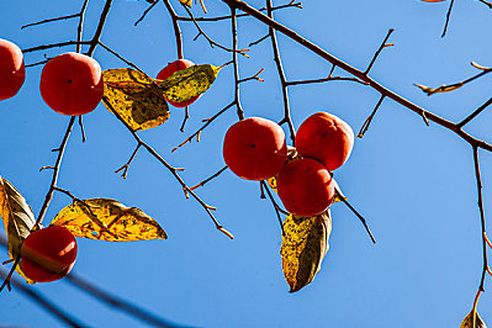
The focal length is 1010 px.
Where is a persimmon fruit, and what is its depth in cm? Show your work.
Location: (255, 148)
Edge pixels: (225, 142), (286, 154)
Size in the image = sqrt((286 - 225)**2 + (154 - 142)**2) = 62 px
Physical size ~ 6.5 cm
Distance = focal length * physical size / size in the image = 1010 * 6.5 / 62 = 105.9 cm
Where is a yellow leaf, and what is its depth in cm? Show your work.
Location: (109, 221)
Edge pixels: (57, 215), (164, 231)
Size in the image = sqrt((164 - 57)**2 + (231 - 215)**2) = 108 px
Physical size ~ 12.2 cm
Distance = focal length * physical size / size in the image = 1010 * 12.2 / 108 = 114.1 cm
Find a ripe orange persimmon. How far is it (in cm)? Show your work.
Location: (72, 84)
Edge pixels: (42, 69), (100, 99)
Size in the image = sqrt((100 - 42)**2 + (99 - 69)**2) = 65 px
Physical size ~ 6.9 cm
Distance = focal length * physical size / size in the image = 1010 * 6.9 / 65 = 107.2 cm
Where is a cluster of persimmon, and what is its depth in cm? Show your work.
Location: (299, 172)
Edge pixels: (223, 146), (339, 167)
Size in the image = sqrt((339 - 223)**2 + (167 - 146)**2) = 118 px
Physical size ~ 12.1 cm
Distance = focal length * physical size / size in the image = 1010 * 12.1 / 118 = 103.6 cm
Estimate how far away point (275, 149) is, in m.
1.05
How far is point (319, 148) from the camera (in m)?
1.06
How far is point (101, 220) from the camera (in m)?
1.15
